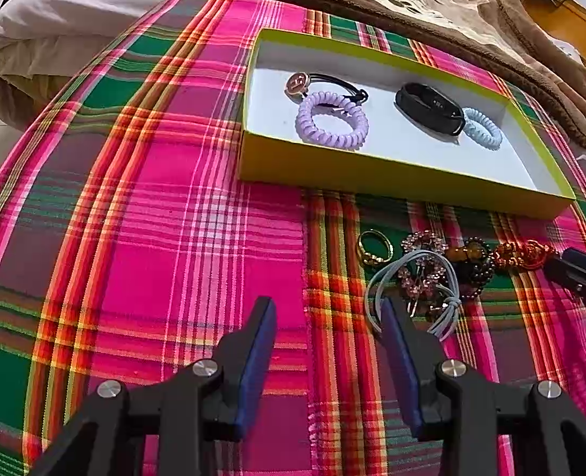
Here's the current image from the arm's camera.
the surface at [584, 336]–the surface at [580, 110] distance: 814 millimeters
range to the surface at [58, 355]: 111 millimeters
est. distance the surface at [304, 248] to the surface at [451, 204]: 113 millimeters
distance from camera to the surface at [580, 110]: 594 millimeters
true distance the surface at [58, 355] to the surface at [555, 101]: 864 millimeters
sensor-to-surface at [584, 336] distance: 174 millimeters
